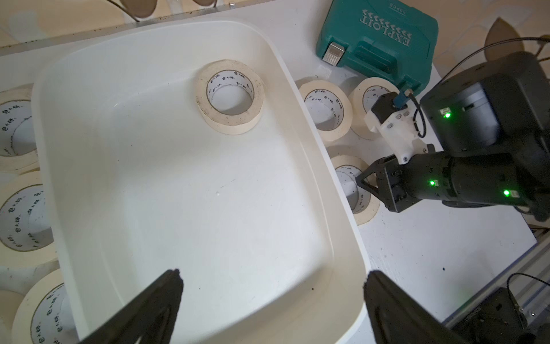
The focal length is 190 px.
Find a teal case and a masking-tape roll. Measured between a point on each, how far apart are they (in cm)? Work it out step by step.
Teal case: at (386, 33), depth ≈ 39.6 cm
Masking-tape roll: at (222, 73), depth ≈ 33.8 cm
Offset in the image plane ≈ 34.0 cm
Depth offset = 39.6 − 33.8 = 5.8 cm
Straight-line distance = √(offset in the image plane² + depth offset²) = √(34.0² + 5.8²) = 34.5 cm
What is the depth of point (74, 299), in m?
0.195
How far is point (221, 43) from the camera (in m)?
0.329
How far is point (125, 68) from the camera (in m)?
0.302
